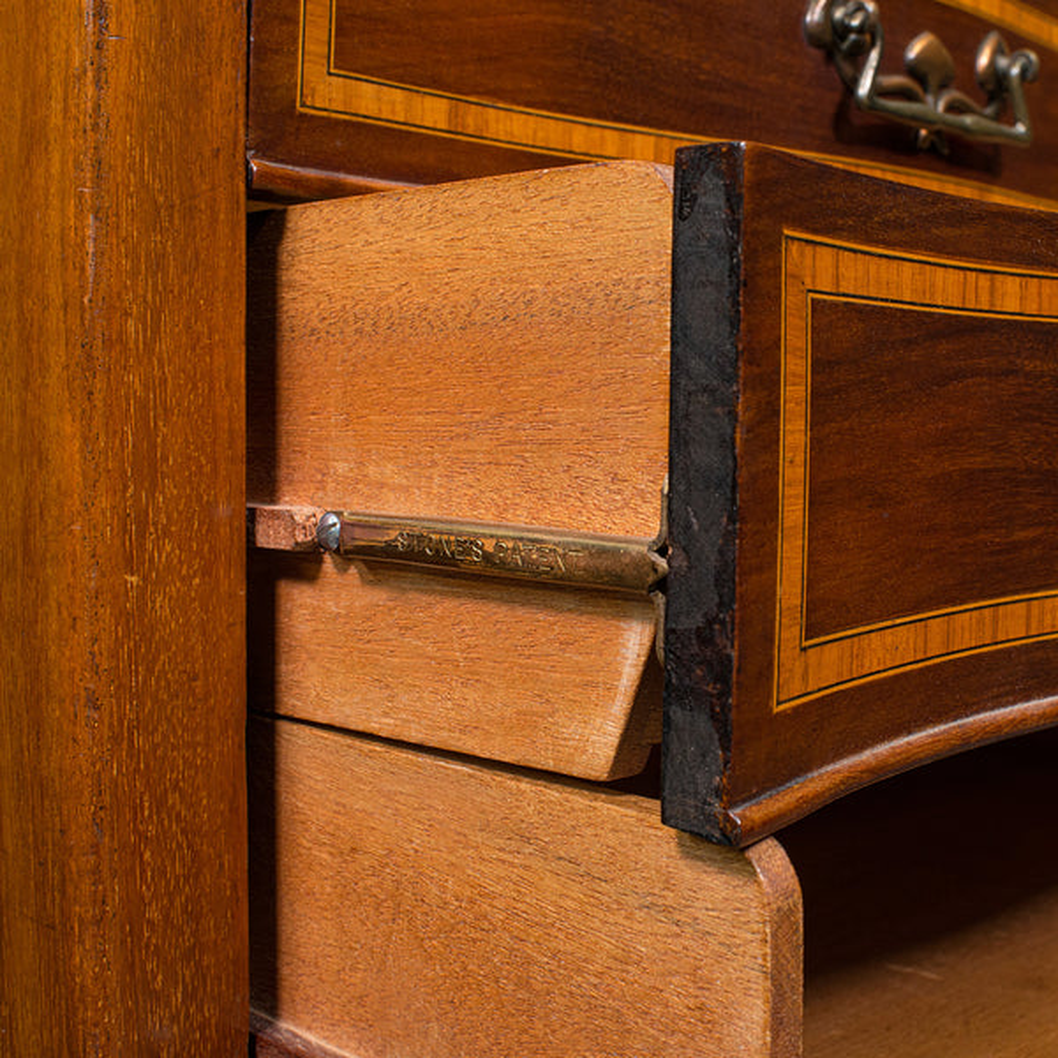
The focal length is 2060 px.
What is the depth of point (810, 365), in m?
0.441
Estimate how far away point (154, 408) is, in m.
0.508
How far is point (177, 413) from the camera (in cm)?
51.2
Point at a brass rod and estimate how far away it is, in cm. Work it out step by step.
Position in the image: (496, 551)
Opposite edges: (316, 533), (665, 568)
Size in pixels = sqrt((665 - 316)**2 + (568 - 533)**2) = 351 px
Physical size ~ 8.0 cm
Depth = focal length * physical size / size in pixels = 2060 * 8.0 / 351 = 47.0 cm
